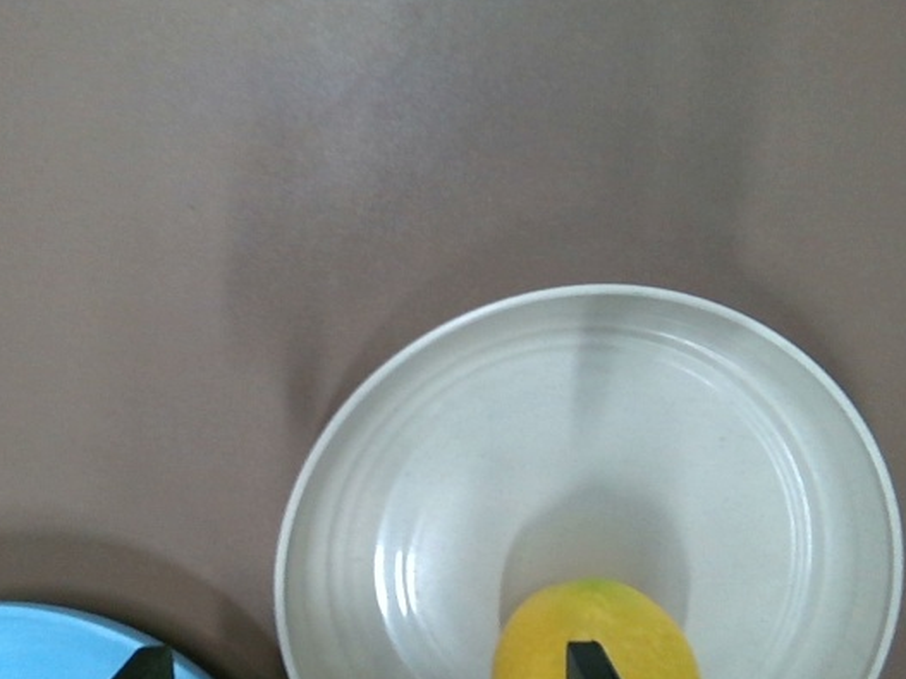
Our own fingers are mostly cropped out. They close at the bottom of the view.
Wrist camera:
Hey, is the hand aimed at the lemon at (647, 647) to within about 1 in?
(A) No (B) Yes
(A) No
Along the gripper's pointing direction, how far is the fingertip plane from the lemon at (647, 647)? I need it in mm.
15 mm
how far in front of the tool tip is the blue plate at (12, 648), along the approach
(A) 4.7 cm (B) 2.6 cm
(A) 4.7 cm
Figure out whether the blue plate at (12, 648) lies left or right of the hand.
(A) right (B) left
(B) left
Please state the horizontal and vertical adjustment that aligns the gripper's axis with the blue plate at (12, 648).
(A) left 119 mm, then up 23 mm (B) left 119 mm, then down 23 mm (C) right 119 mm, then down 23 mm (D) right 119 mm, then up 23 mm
(B) left 119 mm, then down 23 mm
